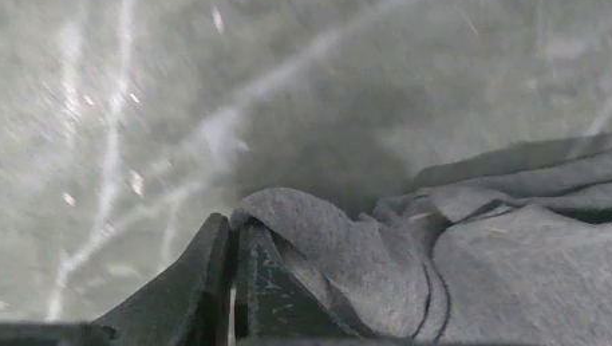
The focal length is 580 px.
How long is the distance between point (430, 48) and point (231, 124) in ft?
0.179

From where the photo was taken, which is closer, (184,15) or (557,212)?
(184,15)

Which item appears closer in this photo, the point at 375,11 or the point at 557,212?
the point at 375,11

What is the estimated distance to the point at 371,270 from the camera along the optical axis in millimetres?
168

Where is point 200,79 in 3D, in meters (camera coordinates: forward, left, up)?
(0.145, 0.027, 0.024)

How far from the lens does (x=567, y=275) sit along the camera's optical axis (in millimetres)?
173

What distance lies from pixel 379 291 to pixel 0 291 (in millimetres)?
117

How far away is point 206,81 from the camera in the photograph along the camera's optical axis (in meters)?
0.145

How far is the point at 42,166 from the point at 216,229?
0.060m

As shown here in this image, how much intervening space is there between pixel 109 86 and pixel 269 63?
41 mm

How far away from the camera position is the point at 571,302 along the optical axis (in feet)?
0.567

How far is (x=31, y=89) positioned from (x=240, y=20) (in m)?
0.056

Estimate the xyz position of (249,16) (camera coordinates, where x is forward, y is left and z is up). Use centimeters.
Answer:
(13.8, 1.4, 3.8)

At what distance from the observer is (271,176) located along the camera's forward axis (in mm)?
163

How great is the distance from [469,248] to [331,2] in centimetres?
8.6

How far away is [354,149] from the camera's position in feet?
0.528

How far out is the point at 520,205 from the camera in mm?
174

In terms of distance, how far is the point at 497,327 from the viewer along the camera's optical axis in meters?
0.174

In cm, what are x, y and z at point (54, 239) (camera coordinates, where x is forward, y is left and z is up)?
(16.6, 7.5, -2.0)

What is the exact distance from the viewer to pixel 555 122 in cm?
16.3

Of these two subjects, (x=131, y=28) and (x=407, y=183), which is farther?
(x=407, y=183)
